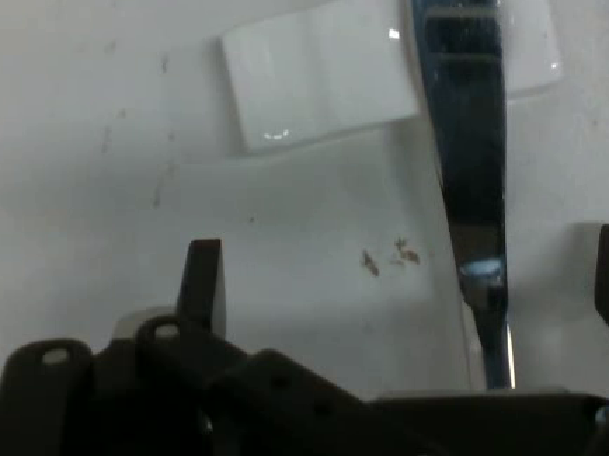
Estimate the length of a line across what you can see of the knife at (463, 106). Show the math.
True size ≈ 1.6 cm
Endpoints: (427, 109), (504, 104)
Apparent size = √((504 − 427)² + (109 − 104)²) = 77 px
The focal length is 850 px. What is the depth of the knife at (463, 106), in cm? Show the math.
Depth = focal length × true size ÷ apparent size = 850 × 1.6 ÷ 77 = 17.7 cm
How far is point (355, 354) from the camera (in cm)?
19.9
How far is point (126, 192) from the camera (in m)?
0.209
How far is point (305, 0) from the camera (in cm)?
20.1
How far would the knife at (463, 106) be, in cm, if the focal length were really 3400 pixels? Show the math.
Depth = focal length × true size ÷ apparent size = 3400 × 1.6 ÷ 77 = 70.6 cm
